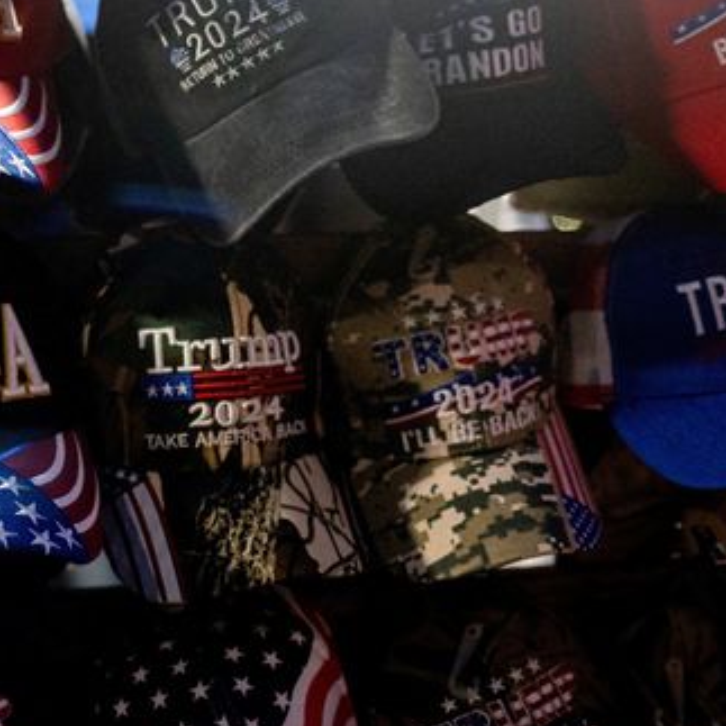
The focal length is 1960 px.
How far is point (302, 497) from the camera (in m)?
1.119
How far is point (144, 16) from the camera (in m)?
1.131
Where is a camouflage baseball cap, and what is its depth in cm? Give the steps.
Location: (455, 403)
Opposite edges: (419, 228), (491, 565)
Span in pixels = sqrt((491 - 419)**2 + (565 - 228)**2) = 345 px
Real span ~ 20.2 cm
Distance from the camera = focal length * real span / span in pixels = 1960 * 20.2 / 345 = 114.8 cm
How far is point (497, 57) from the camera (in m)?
1.159
